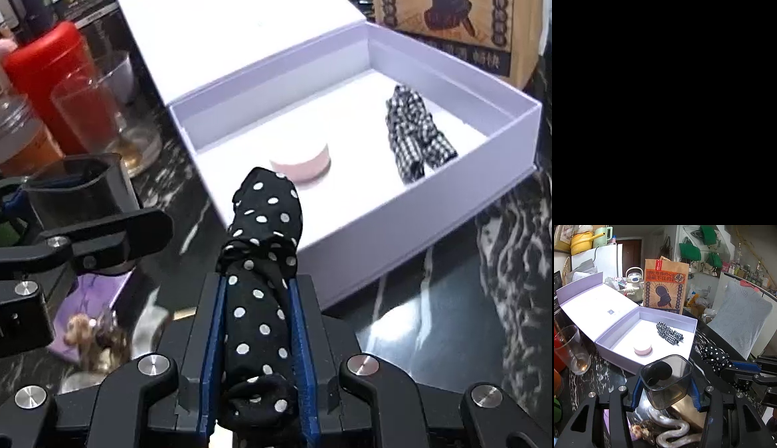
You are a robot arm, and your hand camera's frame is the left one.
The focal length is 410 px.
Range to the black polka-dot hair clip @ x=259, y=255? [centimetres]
Roughly 11.9 centimetres.
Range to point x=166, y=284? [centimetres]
Roughly 29.1 centimetres.
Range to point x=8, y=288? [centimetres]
Roughly 9.5 centimetres.
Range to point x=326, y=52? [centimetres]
Roughly 38.2 centimetres.
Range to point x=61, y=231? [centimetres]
Roughly 13.1 centimetres.
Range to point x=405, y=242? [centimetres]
Roughly 23.8 centimetres.
